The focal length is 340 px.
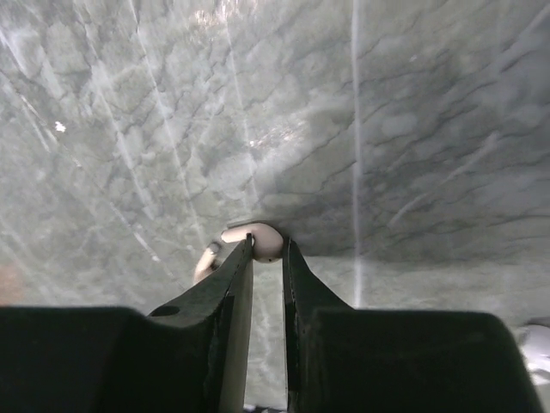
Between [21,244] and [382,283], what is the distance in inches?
10.70

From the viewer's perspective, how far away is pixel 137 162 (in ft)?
0.506

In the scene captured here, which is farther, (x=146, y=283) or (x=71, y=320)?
(x=146, y=283)

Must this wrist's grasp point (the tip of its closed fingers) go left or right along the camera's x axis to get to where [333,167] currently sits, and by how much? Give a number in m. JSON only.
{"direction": "right", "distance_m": 0.023}

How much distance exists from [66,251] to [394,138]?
237 millimetres

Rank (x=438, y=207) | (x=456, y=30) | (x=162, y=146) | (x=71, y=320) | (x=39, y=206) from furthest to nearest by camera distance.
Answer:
1. (x=39, y=206)
2. (x=162, y=146)
3. (x=438, y=207)
4. (x=456, y=30)
5. (x=71, y=320)

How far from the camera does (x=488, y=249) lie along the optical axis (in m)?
0.116

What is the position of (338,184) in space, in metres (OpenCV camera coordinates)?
(0.021, -0.007, 0.122)

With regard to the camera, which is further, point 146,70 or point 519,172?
point 146,70

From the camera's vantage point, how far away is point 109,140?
5.97 inches

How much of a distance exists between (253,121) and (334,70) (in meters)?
0.034

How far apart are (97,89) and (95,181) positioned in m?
0.056

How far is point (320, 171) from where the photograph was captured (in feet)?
0.399

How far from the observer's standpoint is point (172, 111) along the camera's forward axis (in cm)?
12.9

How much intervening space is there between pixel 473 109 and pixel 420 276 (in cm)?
6.9

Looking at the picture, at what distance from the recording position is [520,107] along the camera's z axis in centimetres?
8.8

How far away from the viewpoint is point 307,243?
146mm

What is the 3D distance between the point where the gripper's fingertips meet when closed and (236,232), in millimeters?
17

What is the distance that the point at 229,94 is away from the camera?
0.116 m

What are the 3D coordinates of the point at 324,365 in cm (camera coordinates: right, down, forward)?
(0.4, 1.5, 3.1)

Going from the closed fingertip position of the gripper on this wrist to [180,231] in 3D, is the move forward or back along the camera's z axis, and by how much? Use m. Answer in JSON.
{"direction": "forward", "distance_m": 0.024}

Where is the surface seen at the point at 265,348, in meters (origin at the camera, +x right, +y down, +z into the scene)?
(-0.010, 0.093, 0.218)

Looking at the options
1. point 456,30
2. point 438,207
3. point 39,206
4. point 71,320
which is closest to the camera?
point 71,320

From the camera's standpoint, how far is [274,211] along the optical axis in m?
0.141

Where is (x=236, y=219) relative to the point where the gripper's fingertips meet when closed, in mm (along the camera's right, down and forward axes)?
(-15, -12, 4)

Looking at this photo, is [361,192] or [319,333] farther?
[361,192]

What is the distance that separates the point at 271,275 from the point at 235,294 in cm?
8.4
